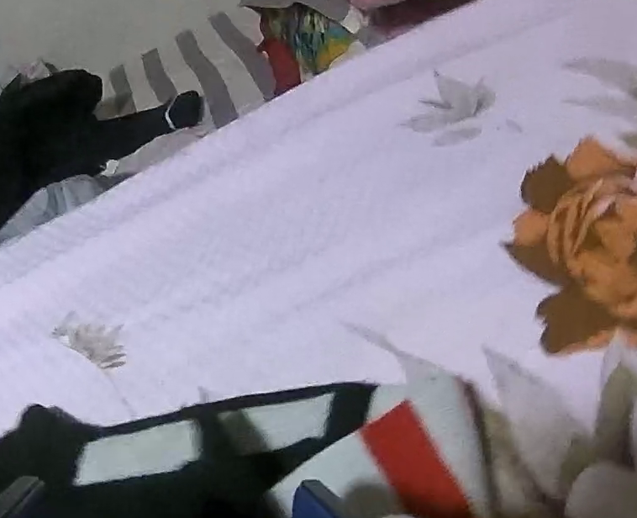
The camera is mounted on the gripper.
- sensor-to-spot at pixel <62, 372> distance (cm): 29.5
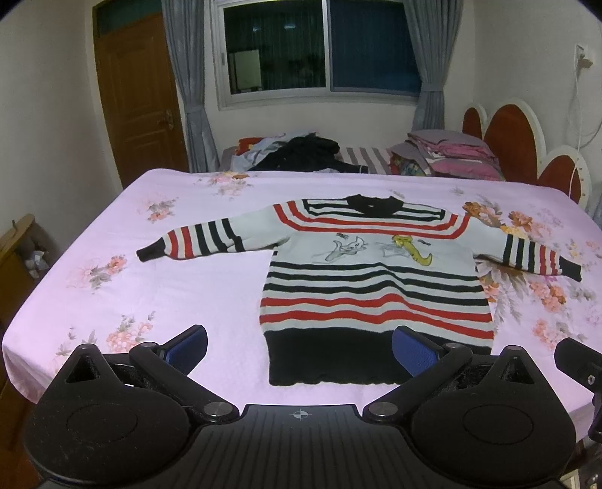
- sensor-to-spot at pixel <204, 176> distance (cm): 94.4
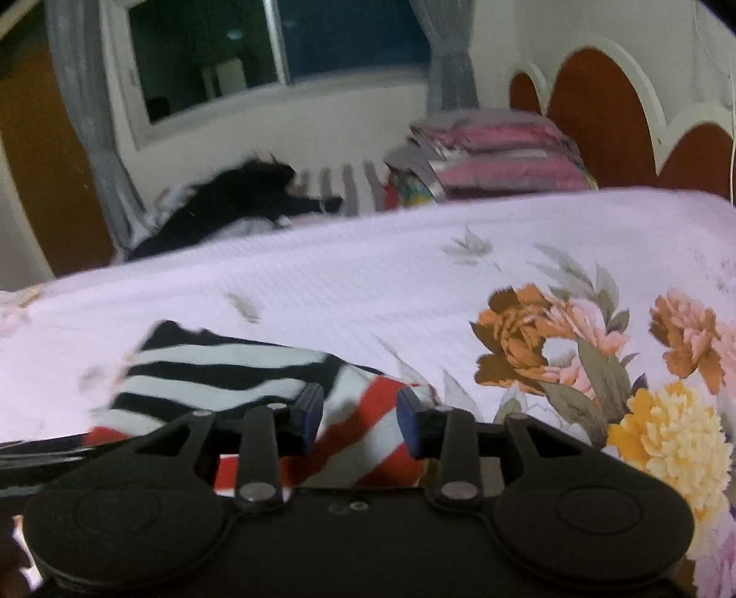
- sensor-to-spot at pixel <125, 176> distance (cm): 147.7
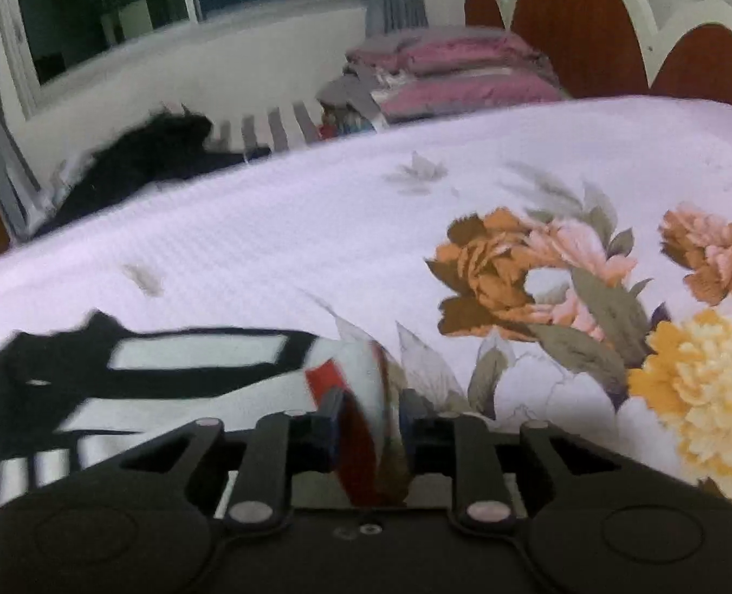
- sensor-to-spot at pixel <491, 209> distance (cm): 27.0
